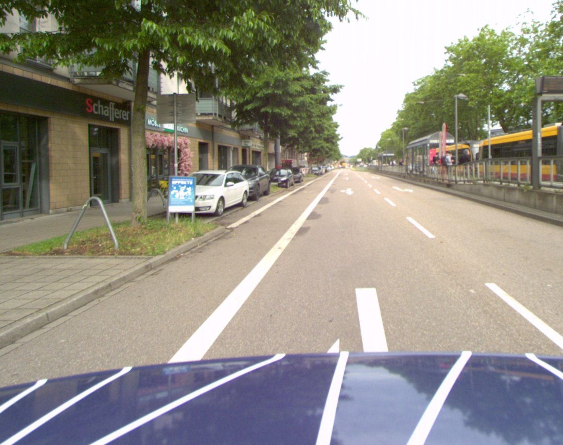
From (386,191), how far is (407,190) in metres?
1.27

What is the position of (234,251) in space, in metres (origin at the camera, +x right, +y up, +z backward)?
(-0.88, -0.56, -7.96)

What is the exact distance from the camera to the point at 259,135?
108 feet

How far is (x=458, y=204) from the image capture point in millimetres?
12794

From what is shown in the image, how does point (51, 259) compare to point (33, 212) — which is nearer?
point (51, 259)

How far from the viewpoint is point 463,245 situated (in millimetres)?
6778

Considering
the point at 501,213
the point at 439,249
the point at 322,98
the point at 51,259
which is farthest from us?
the point at 322,98

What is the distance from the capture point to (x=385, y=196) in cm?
1777

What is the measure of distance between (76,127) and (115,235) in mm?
6451

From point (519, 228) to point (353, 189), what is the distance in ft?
51.5

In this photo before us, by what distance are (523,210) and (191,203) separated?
30.6 ft

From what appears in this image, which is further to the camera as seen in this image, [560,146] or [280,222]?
[560,146]

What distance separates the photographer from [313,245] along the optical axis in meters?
7.97

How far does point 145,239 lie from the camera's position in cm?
832

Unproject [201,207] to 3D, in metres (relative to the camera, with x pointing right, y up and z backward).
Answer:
(-2.30, 0.50, -11.68)

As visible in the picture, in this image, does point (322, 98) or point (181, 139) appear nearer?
point (181, 139)

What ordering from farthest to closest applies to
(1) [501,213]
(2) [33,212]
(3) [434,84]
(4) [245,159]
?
(3) [434,84] > (4) [245,159] > (2) [33,212] > (1) [501,213]

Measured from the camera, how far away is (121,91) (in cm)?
1312

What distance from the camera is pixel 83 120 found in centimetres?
1322

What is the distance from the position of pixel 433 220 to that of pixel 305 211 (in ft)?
16.7

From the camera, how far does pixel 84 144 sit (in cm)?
1359

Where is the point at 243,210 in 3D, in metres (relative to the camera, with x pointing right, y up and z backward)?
(-1.34, 0.52, -14.99)

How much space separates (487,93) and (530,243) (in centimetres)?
4264
